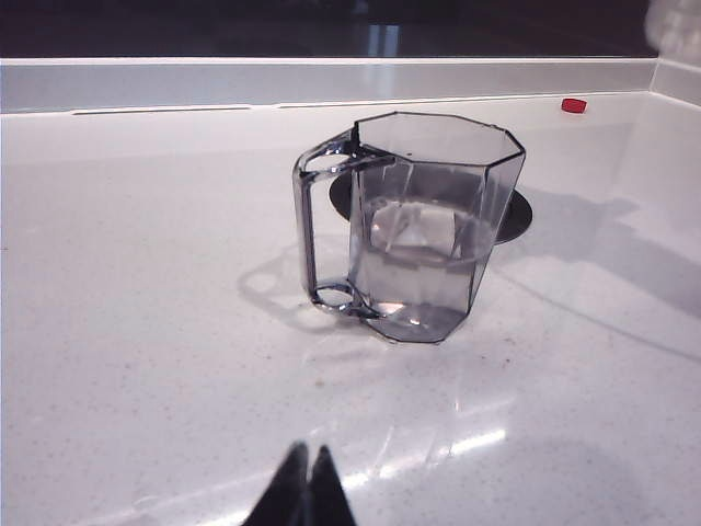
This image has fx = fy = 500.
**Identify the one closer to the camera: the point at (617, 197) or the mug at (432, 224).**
The mug at (432, 224) is nearer the lens.

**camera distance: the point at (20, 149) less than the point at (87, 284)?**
no

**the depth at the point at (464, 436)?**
Its depth is about 0.212 metres.

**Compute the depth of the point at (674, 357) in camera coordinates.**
The depth is 0.267 metres.

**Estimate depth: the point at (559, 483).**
0.196 metres or so.

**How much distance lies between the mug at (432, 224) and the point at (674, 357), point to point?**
About 0.159 metres, straight-line.

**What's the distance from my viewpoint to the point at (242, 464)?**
I'd say 0.194 metres.

